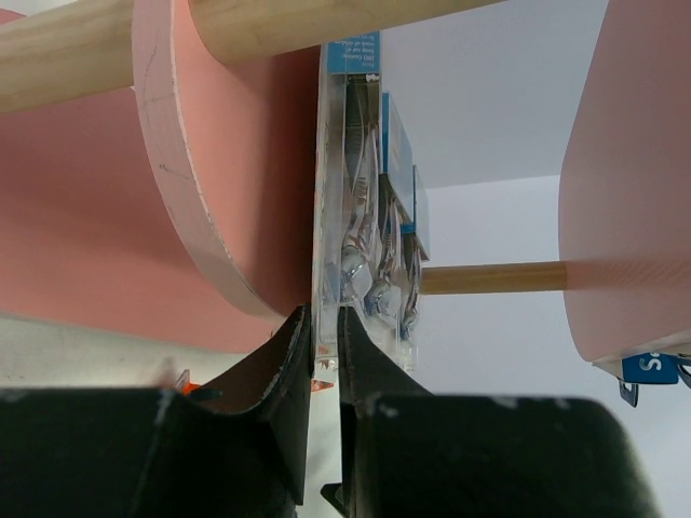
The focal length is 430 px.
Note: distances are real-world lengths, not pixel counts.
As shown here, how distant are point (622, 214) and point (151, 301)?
325mm

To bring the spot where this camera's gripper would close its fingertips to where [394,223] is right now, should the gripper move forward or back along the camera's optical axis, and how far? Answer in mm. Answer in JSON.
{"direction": "forward", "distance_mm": 156}

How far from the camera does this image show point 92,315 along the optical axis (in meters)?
0.278

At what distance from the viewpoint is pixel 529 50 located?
1.737 feet

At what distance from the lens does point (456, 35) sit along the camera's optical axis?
1.722ft

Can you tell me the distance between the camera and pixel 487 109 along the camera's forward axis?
0.640 meters

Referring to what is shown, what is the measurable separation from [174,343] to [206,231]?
288 millimetres

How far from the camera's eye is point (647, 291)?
0.205 metres

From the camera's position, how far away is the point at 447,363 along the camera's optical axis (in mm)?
817

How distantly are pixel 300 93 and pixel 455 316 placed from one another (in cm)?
69.0

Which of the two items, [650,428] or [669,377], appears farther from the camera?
[650,428]

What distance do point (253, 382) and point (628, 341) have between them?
0.763 feet

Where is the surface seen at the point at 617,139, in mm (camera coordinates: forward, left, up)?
(242, -158, 71)

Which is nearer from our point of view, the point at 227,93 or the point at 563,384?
the point at 227,93

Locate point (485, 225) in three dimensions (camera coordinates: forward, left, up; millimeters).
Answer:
(829, -278, 76)

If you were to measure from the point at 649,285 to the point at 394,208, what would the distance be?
0.161 meters

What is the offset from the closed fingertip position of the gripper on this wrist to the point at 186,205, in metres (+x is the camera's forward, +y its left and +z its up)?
(-0.017, 0.044, 0.035)

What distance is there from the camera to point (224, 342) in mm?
414

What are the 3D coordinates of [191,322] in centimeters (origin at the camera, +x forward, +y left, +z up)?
(37.1, 13.3, -5.1)

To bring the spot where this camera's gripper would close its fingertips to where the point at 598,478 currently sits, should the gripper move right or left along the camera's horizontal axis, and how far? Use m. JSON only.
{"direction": "right", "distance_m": 0.023}

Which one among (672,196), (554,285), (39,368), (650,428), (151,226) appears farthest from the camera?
(650,428)

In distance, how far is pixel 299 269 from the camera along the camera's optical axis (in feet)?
0.637

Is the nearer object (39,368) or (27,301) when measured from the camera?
(27,301)

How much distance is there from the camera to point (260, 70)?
16.7 cm

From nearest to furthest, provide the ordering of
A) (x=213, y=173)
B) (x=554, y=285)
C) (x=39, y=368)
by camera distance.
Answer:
(x=213, y=173)
(x=39, y=368)
(x=554, y=285)

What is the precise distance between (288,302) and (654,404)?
2.550ft

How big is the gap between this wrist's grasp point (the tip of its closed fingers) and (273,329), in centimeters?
36.6
